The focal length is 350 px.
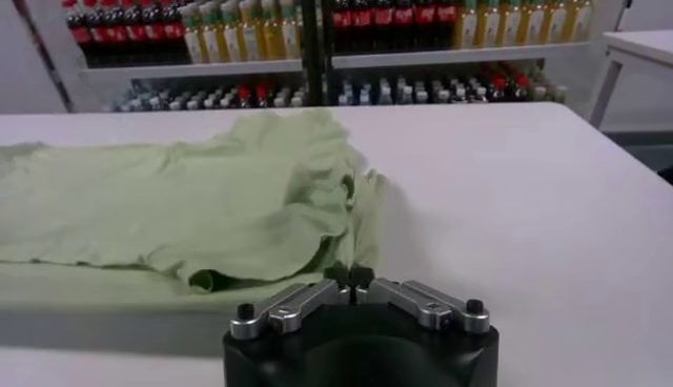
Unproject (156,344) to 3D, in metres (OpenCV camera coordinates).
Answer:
(-0.130, 0.105, 0.241)

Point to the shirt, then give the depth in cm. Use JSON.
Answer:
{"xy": [180, 201], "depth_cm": 36.2}

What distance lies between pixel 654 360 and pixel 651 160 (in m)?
2.473

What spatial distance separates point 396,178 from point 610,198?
22.4 cm

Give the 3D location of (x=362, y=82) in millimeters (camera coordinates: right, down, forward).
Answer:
(95, -483, 1480)

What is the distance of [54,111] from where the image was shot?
6.645 feet

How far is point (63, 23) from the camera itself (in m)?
1.276

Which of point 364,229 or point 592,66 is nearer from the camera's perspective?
point 364,229

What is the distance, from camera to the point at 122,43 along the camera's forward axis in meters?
1.274

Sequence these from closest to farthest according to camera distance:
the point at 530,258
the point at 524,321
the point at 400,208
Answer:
the point at 524,321 → the point at 530,258 → the point at 400,208

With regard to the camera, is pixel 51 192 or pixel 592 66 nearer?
pixel 51 192

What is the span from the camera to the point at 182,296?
24.3cm

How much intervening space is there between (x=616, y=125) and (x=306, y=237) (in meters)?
2.522

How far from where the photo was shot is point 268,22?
123.3cm

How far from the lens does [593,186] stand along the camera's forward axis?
377mm

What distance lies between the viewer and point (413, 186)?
39.4 centimetres

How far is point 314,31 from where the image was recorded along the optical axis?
112.8 cm

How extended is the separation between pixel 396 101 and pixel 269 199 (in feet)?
3.574
